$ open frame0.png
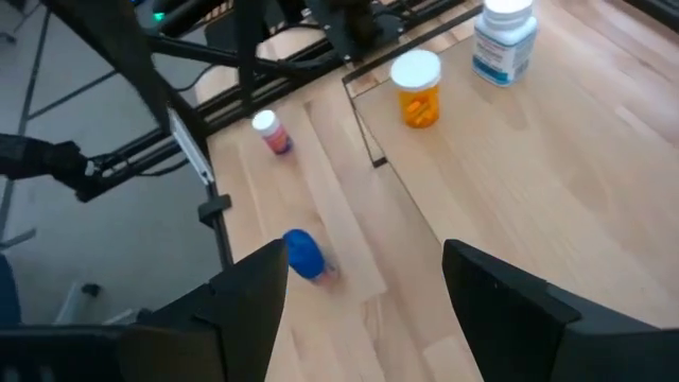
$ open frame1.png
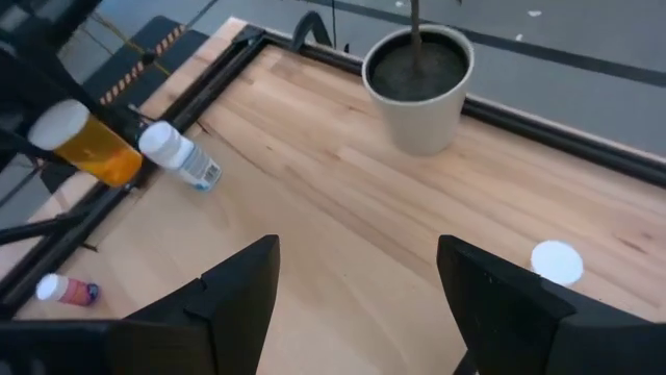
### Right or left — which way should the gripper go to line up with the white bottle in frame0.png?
right

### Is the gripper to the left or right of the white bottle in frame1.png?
right

